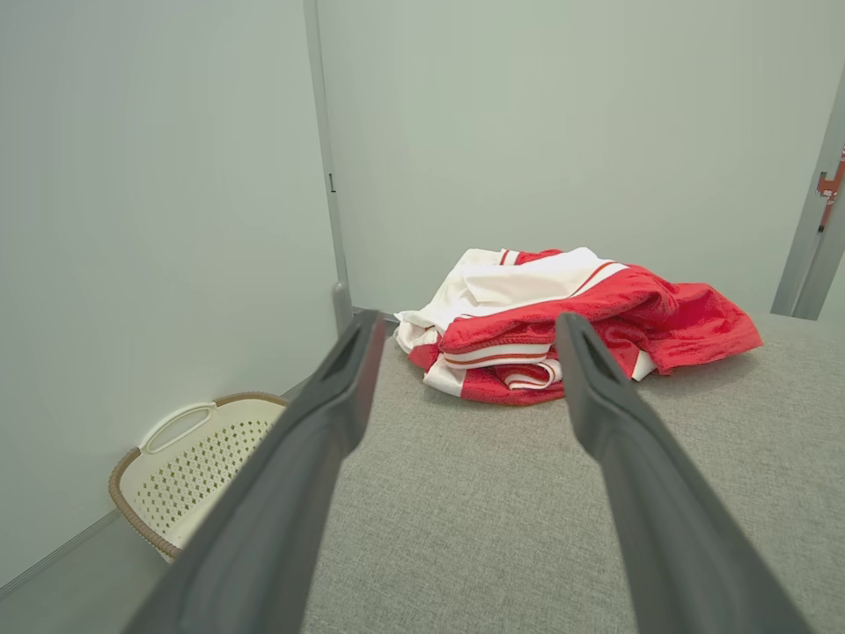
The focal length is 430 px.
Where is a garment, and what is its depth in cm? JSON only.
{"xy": [478, 337], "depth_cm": 33.0}
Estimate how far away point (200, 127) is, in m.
0.59
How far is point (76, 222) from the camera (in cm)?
48.9
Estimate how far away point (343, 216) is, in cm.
108.4
